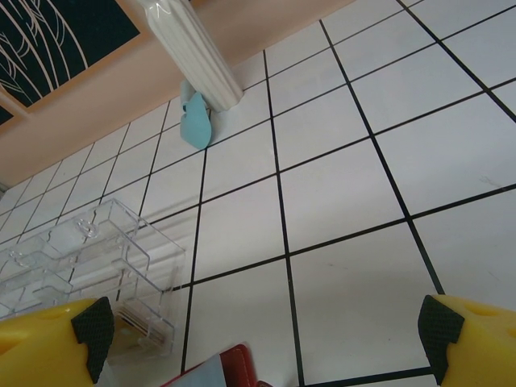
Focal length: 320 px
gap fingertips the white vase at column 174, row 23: 0.385 meters
